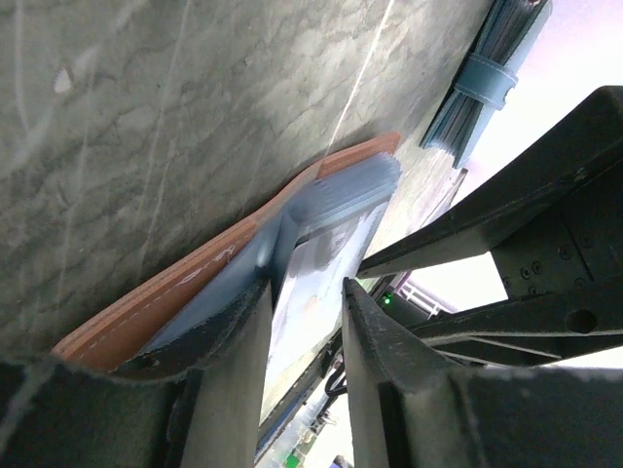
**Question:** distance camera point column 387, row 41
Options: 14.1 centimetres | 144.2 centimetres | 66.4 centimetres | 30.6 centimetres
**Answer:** 14.1 centimetres

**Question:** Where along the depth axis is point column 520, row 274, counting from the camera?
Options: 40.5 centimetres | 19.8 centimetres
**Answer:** 19.8 centimetres

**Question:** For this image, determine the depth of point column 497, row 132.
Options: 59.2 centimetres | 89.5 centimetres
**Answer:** 59.2 centimetres

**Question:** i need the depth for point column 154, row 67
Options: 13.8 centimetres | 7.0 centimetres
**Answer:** 7.0 centimetres

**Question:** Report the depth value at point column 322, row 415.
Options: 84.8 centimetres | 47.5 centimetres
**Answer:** 84.8 centimetres

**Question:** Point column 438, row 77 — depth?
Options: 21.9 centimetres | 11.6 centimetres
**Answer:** 21.9 centimetres

